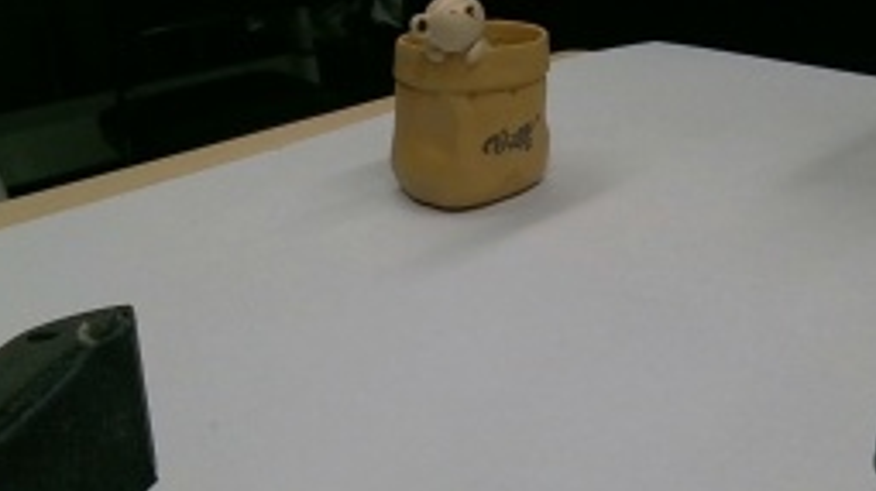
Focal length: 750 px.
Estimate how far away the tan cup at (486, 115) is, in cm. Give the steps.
Physical size ~ 7.5 cm
Edge pixels: (396, 115), (544, 115)
Size in the image = 544 - 396 = 148 px
Distance from the camera = focal length * physical size / size in the image = 750 * 7.5 / 148 = 38.0 cm
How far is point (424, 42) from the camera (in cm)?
35.0
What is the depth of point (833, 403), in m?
0.24
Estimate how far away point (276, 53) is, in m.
1.58
